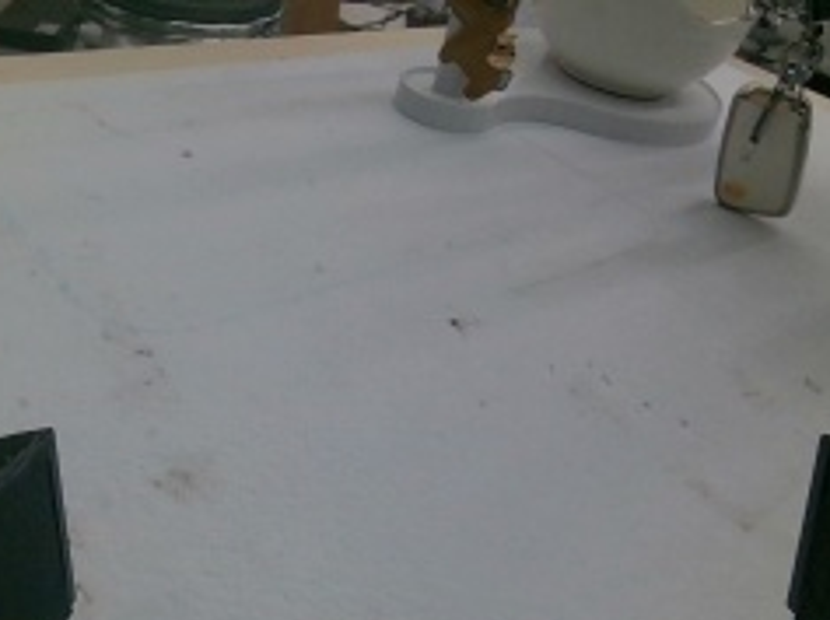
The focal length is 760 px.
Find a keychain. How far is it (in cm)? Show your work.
Position in the image: (768, 124)
Edge pixels: (734, 101), (809, 117)
Size in pixels = sqrt((809 - 734)^2 + (117 - 101)^2) = 77 px
Actual size ≈ 3.5 cm
Distance = focal length * actual size / size in pixels = 760 * 3.5 / 77 = 34.5 cm
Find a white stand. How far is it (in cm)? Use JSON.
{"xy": [670, 120], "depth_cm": 45.7}
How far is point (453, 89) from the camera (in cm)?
41.6
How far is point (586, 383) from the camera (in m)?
0.27
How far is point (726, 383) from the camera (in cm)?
28.9
